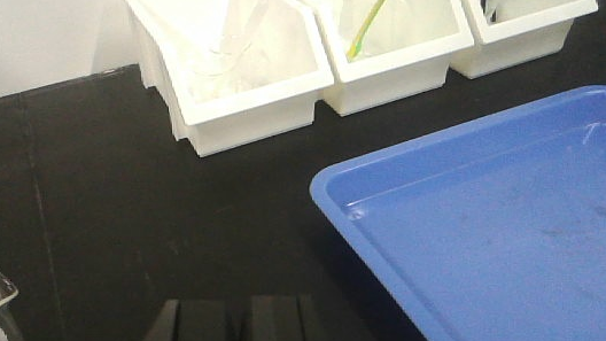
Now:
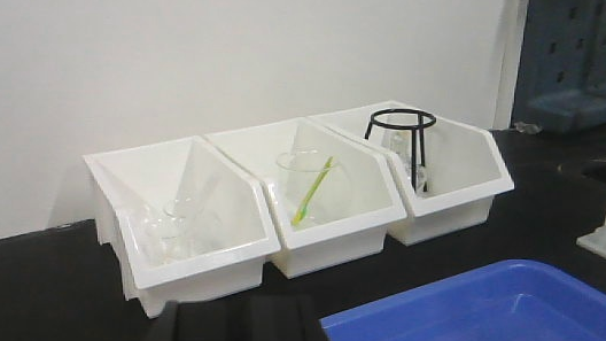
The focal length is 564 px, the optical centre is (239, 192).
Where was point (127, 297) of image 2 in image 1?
[177, 138]
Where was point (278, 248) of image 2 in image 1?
[331, 82]
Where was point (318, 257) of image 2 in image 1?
[374, 92]
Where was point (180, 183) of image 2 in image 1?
[225, 19]
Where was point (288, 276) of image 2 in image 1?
[341, 113]
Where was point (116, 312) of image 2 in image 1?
[167, 153]
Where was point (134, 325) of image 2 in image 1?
[186, 165]
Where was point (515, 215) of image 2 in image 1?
[594, 42]
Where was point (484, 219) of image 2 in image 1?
[560, 48]
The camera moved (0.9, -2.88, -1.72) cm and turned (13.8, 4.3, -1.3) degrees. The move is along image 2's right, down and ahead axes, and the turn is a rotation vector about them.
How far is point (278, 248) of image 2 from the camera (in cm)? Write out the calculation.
Match in image 1: (331, 82)
Lens distortion: small
With the camera's turn undone = (331, 82) rotated by (-13.8, -4.3, 1.3) degrees = (287, 221)
Shift in y = 221 − 248 = -27 px
Pixels from centre = 221 − 192 = 29 px
Depth = (focal length × move down − pixels from centre × move ahead) / shift = (564 × (-2.88) − 29 × (-1.72)) / (-27) = (-1624.32 − (-49.88)) / (-27) = -1574.44 / (-27) = 58.3 cm
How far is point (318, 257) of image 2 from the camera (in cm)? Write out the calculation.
Match in image 1: (374, 92)
Lens distortion: small
With the camera's turn undone = (374, 92) rotated by (-13.8, -4.3, 1.3) degrees = (329, 232)
Shift in y = 232 − 257 = -25 px
Pixels from centre = 232 − 192 = 40 px
Depth = (focal length × move down − pixels from centre × move ahead) / shift = (564 × (-2.88) − 40 × (-1.72)) / (-25) = (-1624.32 − (-68.8)) / (-25) = -1555.52 / (-25) = 62.2 cm
